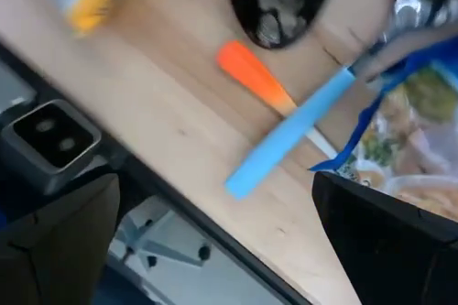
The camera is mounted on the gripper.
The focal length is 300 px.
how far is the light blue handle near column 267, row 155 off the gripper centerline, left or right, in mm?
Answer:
It comes to 28 mm right.
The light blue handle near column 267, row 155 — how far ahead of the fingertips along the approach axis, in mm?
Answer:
About 53 mm along the axis.
